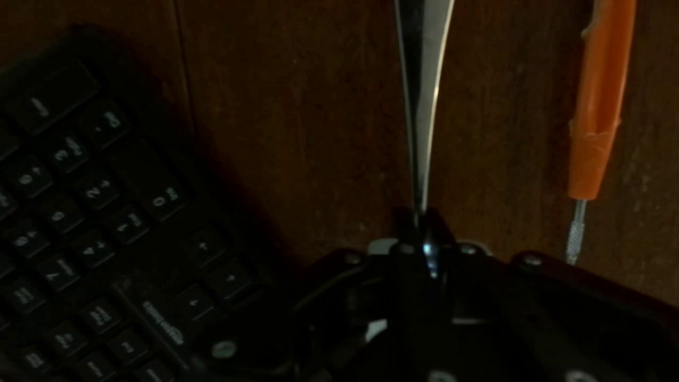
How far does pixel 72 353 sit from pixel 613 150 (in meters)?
0.271

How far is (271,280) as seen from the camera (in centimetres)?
18.3

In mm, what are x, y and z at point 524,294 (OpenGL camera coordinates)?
(46, -25, -97)

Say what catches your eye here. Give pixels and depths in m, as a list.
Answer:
- handle (424, 95): 0.122 m

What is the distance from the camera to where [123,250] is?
173mm

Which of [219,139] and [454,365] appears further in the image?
[219,139]

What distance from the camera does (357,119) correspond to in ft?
0.589

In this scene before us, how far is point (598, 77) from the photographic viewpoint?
163 millimetres

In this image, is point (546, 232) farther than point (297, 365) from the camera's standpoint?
Yes

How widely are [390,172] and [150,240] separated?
0.371 feet

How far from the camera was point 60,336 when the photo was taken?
0.179 m

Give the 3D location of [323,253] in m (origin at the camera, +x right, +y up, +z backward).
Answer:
(-0.009, -0.031, -0.196)

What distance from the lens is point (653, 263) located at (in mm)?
199

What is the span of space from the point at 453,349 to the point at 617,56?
0.152 m

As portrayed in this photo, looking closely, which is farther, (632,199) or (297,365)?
(632,199)

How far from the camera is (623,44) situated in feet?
0.522

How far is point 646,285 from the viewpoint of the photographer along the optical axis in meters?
0.203

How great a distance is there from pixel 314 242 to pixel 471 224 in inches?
3.10
